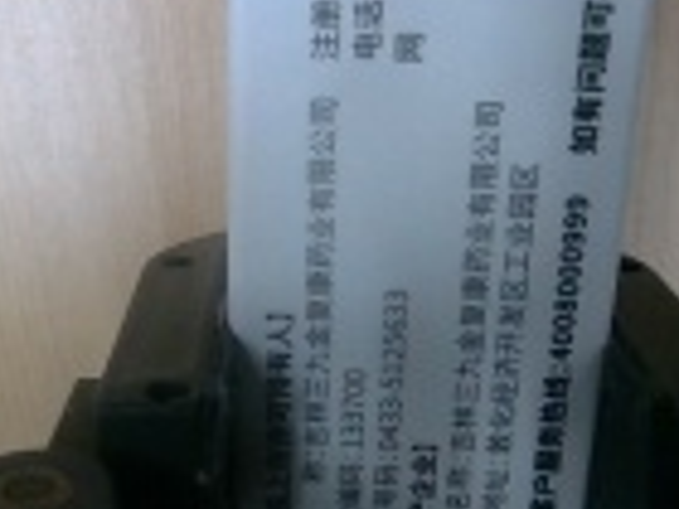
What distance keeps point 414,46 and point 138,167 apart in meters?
0.15

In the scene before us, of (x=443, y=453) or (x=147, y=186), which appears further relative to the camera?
(x=147, y=186)

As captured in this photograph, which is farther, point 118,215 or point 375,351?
point 118,215

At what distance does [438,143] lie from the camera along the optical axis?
79 millimetres

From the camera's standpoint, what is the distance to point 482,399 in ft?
0.28

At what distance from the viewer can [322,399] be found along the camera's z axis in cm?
8.5

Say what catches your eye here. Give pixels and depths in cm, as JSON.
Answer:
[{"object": "white printed box", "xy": [434, 60], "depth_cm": 7.7}]

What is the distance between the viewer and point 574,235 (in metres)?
0.08

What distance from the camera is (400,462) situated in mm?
87

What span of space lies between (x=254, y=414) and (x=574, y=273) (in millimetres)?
28

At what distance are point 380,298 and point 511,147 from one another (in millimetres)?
15

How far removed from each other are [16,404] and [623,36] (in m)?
0.20

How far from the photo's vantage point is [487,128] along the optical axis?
79 millimetres

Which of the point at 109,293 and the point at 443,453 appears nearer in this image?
the point at 443,453

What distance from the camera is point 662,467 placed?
3.04 inches

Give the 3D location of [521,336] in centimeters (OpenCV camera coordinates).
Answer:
(1.4, 0.7, 8.4)

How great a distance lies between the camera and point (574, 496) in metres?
0.09

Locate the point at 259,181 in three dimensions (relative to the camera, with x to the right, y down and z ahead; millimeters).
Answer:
(-6, -5, 80)
